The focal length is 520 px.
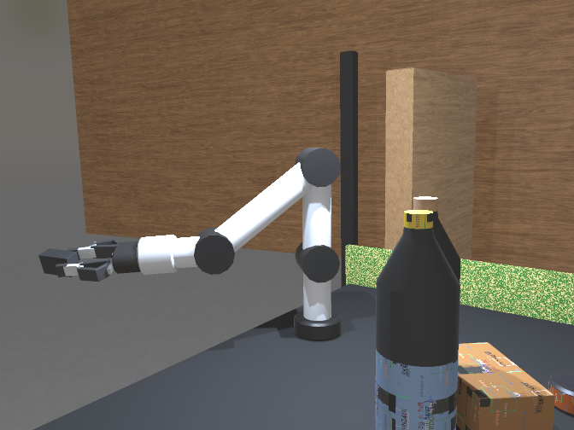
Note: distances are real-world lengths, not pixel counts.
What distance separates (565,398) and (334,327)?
39.7 centimetres

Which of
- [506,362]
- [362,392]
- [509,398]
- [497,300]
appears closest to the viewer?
[509,398]

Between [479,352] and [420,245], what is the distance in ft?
1.050

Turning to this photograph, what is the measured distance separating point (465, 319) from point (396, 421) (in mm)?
603

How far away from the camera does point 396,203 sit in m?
1.903

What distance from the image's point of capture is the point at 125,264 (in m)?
0.913

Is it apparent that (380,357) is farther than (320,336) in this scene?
No

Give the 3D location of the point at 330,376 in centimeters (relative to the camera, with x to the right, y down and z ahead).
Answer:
(7.0, 26.7, 86.1)

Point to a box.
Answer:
(499, 392)

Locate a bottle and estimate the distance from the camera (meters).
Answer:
[417, 333], 0.544 meters

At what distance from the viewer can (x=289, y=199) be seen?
95.8 cm

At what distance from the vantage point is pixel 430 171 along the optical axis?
1.984m

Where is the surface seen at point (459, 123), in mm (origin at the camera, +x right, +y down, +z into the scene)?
(708, -377, 2185)

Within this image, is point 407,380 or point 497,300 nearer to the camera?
point 407,380

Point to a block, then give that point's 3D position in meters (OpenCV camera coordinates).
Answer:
[56,258], at (-0.420, 0.080, 0.923)

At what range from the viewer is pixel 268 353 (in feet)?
3.123

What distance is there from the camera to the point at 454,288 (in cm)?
55.0

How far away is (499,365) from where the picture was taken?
741 mm

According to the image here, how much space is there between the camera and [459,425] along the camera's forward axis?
71.0 centimetres

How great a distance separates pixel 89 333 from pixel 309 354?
211.3 centimetres
